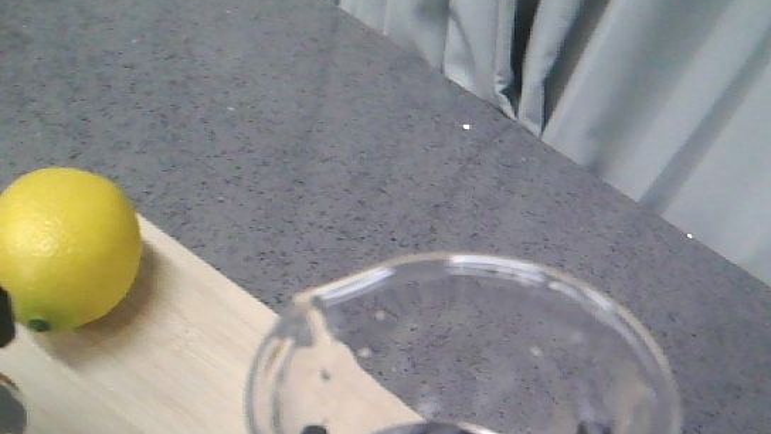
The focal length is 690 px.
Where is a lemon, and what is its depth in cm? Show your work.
Location: (71, 240)
Edges: (70, 168), (70, 328)
Span in the image = 328 - 168 = 160 px
Physical span ≈ 7.7 cm
Distance = focal length · physical span / span in the image = 690 · 7.7 / 160 = 33.2 cm
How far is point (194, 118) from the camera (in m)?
0.508
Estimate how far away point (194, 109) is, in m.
0.513
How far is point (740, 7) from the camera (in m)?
0.525
